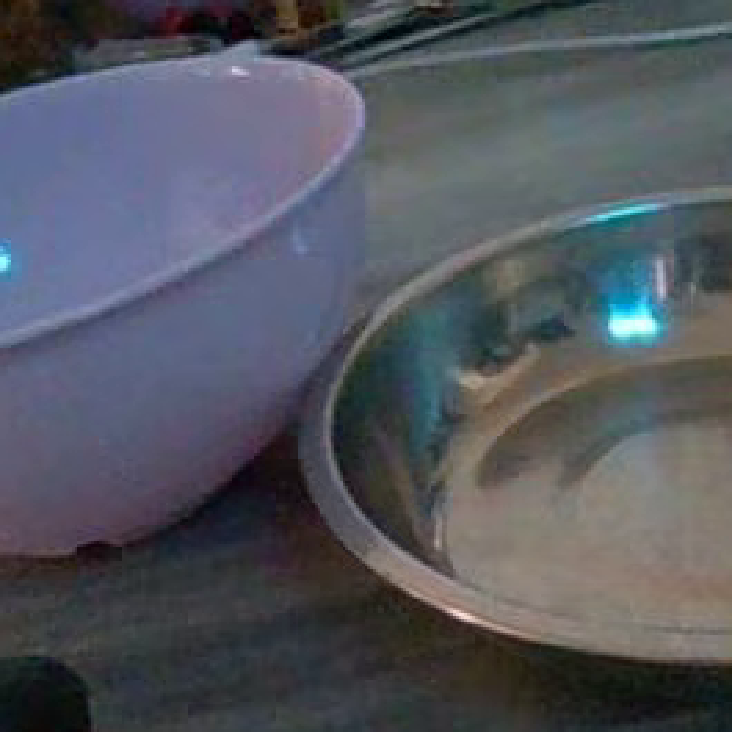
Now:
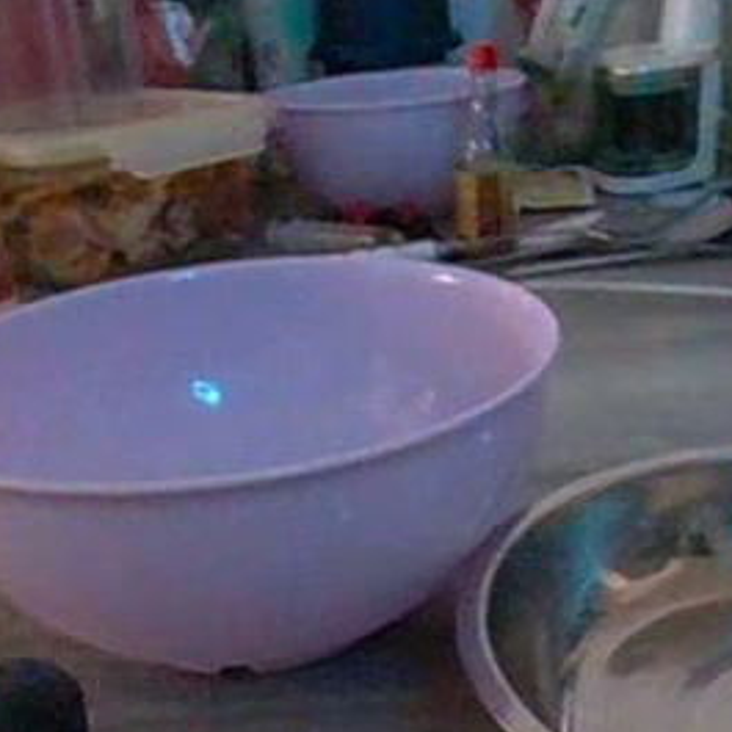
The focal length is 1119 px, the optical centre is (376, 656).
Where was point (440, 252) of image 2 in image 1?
[263, 50]
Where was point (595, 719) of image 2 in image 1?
[470, 536]
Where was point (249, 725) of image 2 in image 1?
[112, 603]
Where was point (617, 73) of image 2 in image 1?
out of view
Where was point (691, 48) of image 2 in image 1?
out of view
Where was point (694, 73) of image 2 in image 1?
out of view
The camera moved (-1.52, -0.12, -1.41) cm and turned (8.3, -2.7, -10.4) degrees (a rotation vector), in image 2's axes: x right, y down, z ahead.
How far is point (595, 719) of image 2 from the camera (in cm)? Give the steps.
Match in image 1: (470, 536)
Lens distortion: small
Corrected for the turn = (470, 536) rotated by (-8.3, 2.7, 10.4) degrees = (528, 721)
Shift in x = 528 - 595 = -67 px
Pixels from centre = 528 - 376 = 152 px
Depth = (focal length * move right - pixels from centre * move ahead) / shift = (1119 * (-1.52) - 152 * (-1.41)) / (-67) = (-1700.88 - (-214.32)) / (-67) = -1486.56 / (-67) = 22.2 cm
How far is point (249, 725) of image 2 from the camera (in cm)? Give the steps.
Match in image 1: (112, 603)
Lens distortion: small
Corrected for the turn = (112, 603) rotated by (-8.3, 2.7, 10.4) degrees = (166, 723)
Shift in x = 166 - 249 = -83 px
Pixels from centre = 166 - 376 = -210 px
Depth = (focal length * move right - pixels from centre * move ahead) / shift = (1119 * (-1.52) - (-210) * (-1.41)) / (-83) = (-1700.88 - 296.1) / (-83) = -1996.98 / (-83) = 24.1 cm
